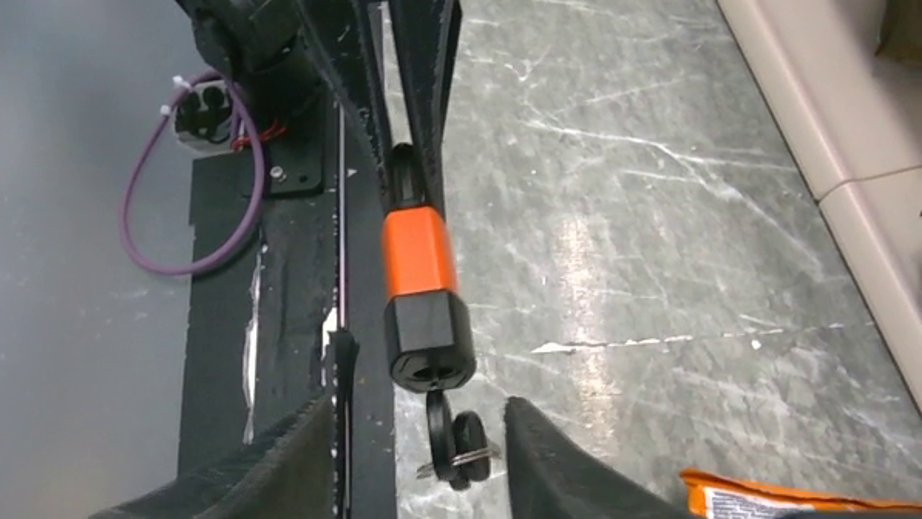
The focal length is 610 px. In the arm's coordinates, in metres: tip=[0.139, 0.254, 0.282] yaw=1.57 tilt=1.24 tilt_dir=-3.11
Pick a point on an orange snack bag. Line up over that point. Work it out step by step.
Orange snack bag: pixel (734, 502)
Where the gripper would land: (424, 423)
Offset right in the picture ≈ 0.150 m
Offset up in the picture ≈ 0.000 m
Picture right, in the arm's axes = (cos(yaw), sin(yaw)) = (cos(1.57), sin(1.57)) = (0.001, 1.000)
Picture up, in the arm's axes = (-sin(yaw), cos(yaw)) = (-1.000, 0.001)
Move = offset right × picture right + offset up × picture up = 0.150 × (0.001, 1.000) + 0.000 × (-1.000, 0.001) = (0.000, 0.150) m
Goal = tip + move = (0.139, 0.254) + (0.000, 0.150) = (0.139, 0.404) m
Length of the move = √(0.000² + 0.150²) = 0.150 m
Lined up to begin with (within 0.02 m)? 0.150 ≥ 0.02, so no
